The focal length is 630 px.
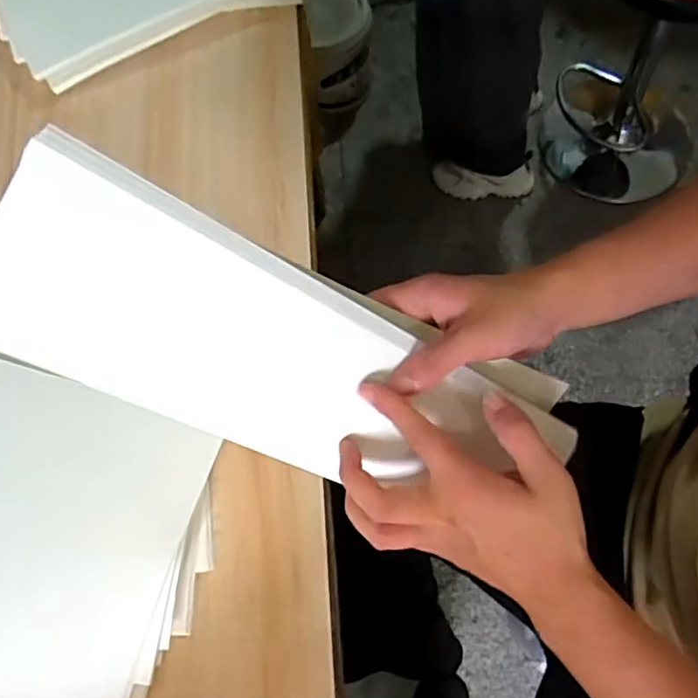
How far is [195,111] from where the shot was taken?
0.789m

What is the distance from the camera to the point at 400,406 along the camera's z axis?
37.4 cm

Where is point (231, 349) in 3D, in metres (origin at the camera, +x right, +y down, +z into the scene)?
(-0.067, 0.001, 0.376)

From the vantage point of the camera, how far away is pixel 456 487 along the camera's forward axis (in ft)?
1.161

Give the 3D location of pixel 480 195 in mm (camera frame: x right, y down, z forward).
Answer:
(332, -382, 1572)

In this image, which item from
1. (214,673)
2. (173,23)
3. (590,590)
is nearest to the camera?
(590,590)

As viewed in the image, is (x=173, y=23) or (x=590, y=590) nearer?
(x=590, y=590)

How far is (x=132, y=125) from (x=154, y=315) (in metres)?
0.512

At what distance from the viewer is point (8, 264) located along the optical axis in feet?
1.100

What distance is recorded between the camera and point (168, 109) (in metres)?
0.792

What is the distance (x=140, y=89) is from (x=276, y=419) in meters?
0.570

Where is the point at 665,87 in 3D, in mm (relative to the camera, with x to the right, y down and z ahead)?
(826, -678, 1603)

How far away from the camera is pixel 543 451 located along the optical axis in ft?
1.150

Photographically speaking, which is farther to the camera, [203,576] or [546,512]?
[203,576]

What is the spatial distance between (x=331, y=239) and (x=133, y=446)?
3.499ft

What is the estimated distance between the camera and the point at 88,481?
1.850 feet

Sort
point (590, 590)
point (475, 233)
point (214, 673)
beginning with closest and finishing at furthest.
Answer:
point (590, 590)
point (214, 673)
point (475, 233)

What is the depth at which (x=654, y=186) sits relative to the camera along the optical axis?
1.530 metres

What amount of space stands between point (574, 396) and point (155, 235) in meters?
1.242

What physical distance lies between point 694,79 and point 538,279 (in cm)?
157.7

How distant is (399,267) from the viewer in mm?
1566

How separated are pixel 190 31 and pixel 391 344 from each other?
607 mm

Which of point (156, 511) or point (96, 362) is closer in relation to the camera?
point (96, 362)
